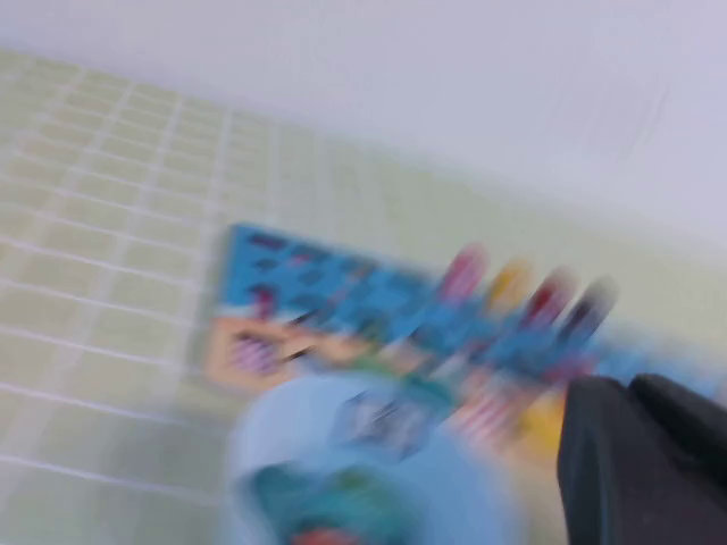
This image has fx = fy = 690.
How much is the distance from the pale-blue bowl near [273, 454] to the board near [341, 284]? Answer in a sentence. Between the pale-blue bowl near [273, 454] and the board near [341, 284], the distance is 21.2 cm.
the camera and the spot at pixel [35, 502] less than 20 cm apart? no
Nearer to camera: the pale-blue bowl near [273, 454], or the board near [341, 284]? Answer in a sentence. Weighing the pale-blue bowl near [273, 454] against the board near [341, 284] for camera distance, the nearer is the pale-blue bowl.
